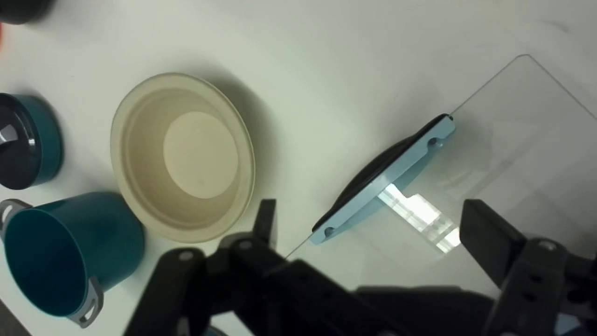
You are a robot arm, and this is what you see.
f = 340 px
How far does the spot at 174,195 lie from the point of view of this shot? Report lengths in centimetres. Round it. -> 36 cm.
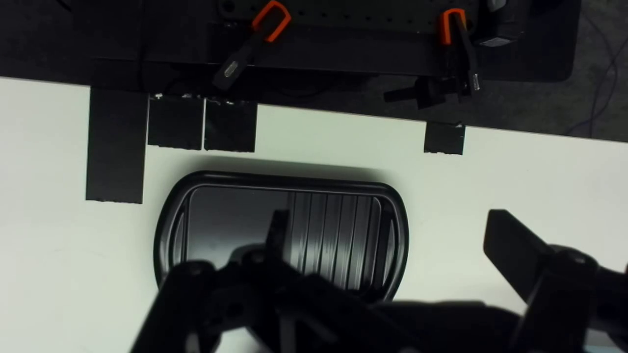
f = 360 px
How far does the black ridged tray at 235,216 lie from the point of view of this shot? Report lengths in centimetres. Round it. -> 38 cm.
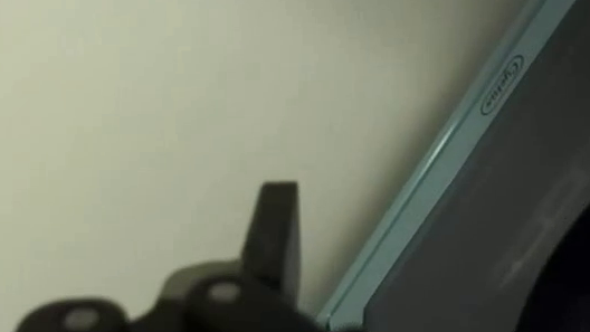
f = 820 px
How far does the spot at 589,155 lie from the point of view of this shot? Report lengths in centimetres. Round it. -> 36 cm.
